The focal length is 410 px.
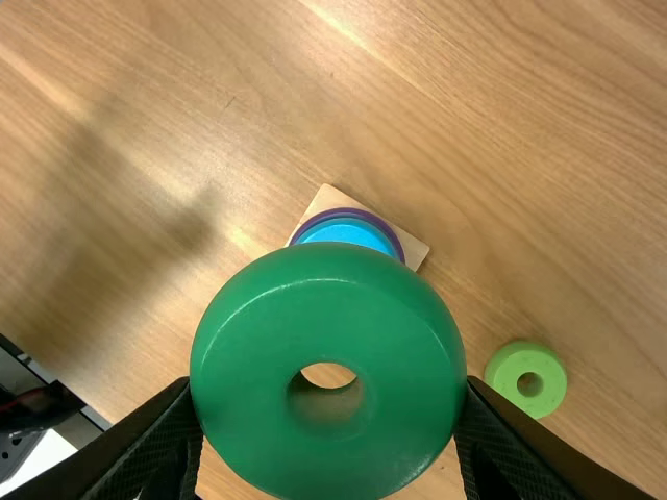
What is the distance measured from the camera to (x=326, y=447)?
8.3 centimetres

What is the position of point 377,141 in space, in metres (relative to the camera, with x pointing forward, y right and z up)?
(0.286, 0.036, 0.078)

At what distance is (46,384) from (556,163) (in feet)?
1.45

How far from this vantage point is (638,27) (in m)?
0.27

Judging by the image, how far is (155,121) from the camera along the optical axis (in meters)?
0.30

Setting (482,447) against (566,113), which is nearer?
(482,447)

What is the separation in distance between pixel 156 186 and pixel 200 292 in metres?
0.09

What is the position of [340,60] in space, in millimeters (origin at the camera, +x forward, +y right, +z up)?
(285, 10, 135)

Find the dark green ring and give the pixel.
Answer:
(328,275)

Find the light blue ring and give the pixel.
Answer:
(349, 232)

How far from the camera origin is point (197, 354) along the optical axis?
82mm

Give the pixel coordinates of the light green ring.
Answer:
(502, 378)

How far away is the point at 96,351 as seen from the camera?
0.31 metres

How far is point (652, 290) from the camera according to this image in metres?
0.28

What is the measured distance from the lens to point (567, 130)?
27.6 centimetres

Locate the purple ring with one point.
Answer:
(398,238)

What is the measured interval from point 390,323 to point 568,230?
0.848 feet

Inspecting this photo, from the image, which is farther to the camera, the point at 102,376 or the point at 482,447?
the point at 102,376

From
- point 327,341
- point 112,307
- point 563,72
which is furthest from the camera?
point 112,307

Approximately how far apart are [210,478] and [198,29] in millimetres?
337

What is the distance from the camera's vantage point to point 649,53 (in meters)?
0.27
